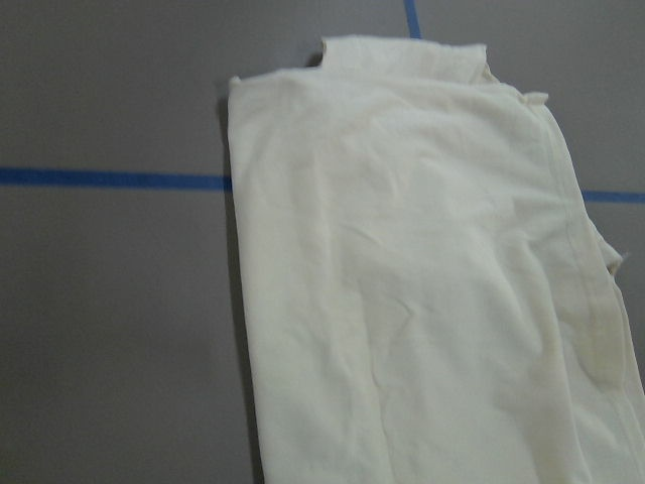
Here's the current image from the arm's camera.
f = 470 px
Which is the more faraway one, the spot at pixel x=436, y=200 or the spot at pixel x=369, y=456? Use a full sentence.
Of the spot at pixel x=436, y=200 and the spot at pixel x=369, y=456, the more distant from the viewpoint is the spot at pixel x=436, y=200.
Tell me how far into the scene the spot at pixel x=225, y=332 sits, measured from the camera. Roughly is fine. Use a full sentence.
Along the camera's viewing axis, the spot at pixel x=225, y=332 is 258 mm out.
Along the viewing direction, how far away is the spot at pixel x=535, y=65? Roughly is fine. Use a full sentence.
The camera is separated from the spot at pixel x=535, y=65 by 412 mm.
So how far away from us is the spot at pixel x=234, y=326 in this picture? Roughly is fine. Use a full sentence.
The distance between the lens and the spot at pixel x=234, y=326 is 261 mm.
